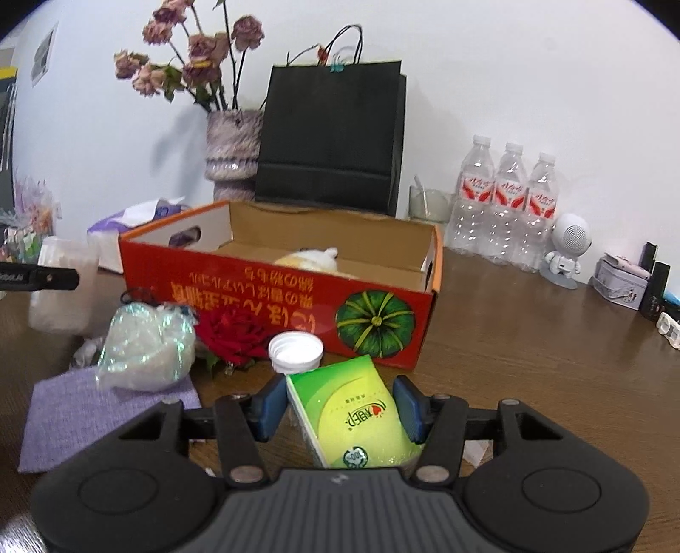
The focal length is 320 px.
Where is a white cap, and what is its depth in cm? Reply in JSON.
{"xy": [296, 351], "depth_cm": 23.3}
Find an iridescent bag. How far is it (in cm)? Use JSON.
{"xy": [145, 349], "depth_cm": 16.1}
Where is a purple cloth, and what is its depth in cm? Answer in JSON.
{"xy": [85, 413], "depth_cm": 15.0}
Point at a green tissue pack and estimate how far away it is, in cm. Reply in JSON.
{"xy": [357, 417], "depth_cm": 12.0}
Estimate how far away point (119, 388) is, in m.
0.18
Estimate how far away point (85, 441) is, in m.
0.13
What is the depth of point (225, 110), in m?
0.50
